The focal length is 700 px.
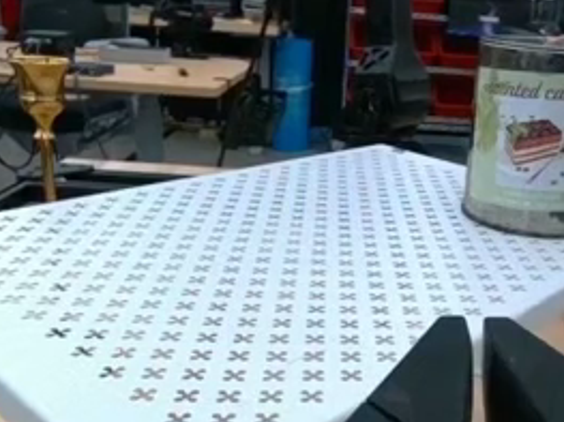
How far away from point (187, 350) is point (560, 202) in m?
0.192

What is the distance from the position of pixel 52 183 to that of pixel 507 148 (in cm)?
45.5

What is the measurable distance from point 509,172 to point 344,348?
0.145 m

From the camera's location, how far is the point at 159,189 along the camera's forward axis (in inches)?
14.59

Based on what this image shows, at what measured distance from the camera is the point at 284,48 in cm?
330.3

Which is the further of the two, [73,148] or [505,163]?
[73,148]

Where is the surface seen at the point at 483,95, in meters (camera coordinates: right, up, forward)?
(0.097, 0.056, 0.324)

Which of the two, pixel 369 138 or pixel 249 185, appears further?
pixel 369 138

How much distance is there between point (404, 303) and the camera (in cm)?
25.1

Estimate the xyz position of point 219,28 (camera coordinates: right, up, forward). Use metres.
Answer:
(-0.245, 0.775, 3.083)

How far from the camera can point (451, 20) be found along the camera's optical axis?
3.145 meters

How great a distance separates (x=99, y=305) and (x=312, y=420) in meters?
0.097

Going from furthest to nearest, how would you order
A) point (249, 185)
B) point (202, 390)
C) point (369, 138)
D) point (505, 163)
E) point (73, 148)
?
point (73, 148) → point (369, 138) → point (249, 185) → point (505, 163) → point (202, 390)

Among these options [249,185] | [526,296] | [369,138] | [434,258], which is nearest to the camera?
[526,296]

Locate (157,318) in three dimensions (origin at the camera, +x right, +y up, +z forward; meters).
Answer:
(-0.039, -0.035, 0.239)

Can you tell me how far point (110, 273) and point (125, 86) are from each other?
5.948 ft

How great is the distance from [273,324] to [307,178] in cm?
18.1

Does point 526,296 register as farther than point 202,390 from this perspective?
Yes

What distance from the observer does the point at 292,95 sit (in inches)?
131.62

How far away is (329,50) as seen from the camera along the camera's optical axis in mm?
3536

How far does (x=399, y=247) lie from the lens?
0.998ft

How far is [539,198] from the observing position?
1.032 ft

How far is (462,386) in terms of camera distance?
0.077 metres
